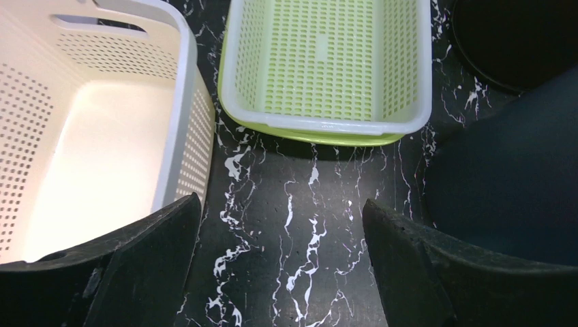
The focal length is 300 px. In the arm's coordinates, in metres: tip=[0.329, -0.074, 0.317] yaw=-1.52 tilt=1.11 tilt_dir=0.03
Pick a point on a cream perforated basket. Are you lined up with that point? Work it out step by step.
Cream perforated basket: pixel (107, 110)
Spot straight below the gripper: (277, 225)
Gap right in the picture ≈ -0.274 m
Gap up in the picture ≈ 0.179 m
Picture right, in the arm's axes = (cos(yaw), sin(yaw)) = (cos(-1.52), sin(-1.52)) = (0.051, -0.999)
Picture up, in the arm's axes = (-sin(yaw), cos(yaw)) = (0.999, 0.051)
Move = gap right × picture right + gap up × picture up = -0.274 × (0.051, -0.999) + 0.179 × (0.999, 0.051) = (0.165, 0.283) m
Target = tip + move = (0.329, -0.074) + (0.165, 0.283) = (0.494, 0.209) m
Distance to move = √(0.165² + 0.283²) = 0.328 m
Lined up (within 0.02 m)? 0.328 ≥ 0.02, so no
